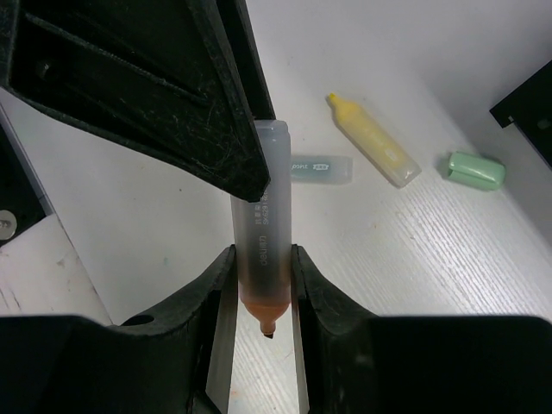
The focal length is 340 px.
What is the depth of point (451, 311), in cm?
27.4
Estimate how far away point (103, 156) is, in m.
0.333
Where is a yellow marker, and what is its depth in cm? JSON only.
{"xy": [363, 129], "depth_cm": 28.7}
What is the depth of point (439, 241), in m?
0.280
